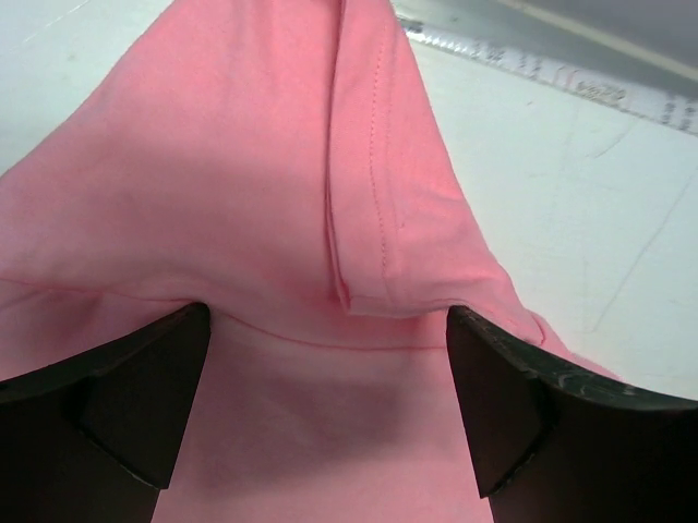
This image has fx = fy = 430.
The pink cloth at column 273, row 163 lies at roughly 141mm from the camera.
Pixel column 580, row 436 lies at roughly 65mm from the camera.
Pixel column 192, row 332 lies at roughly 135mm from the camera.
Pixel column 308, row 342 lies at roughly 154mm from the camera.
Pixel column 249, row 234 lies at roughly 140mm from the camera.
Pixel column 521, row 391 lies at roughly 86mm from the camera.
